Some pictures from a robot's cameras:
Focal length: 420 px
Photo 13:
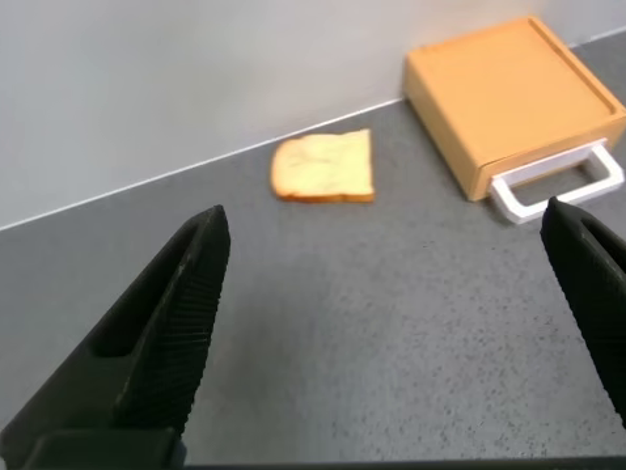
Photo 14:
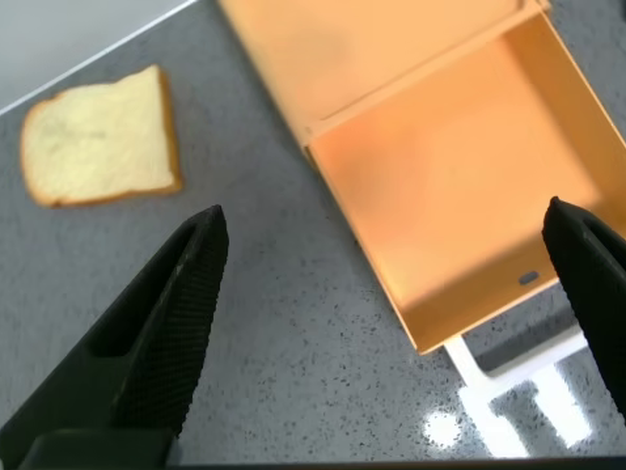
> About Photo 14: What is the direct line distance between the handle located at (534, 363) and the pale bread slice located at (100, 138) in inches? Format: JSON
{"answer_in": 15.6}
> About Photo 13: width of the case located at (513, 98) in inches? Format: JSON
{"answer_in": 8.2}
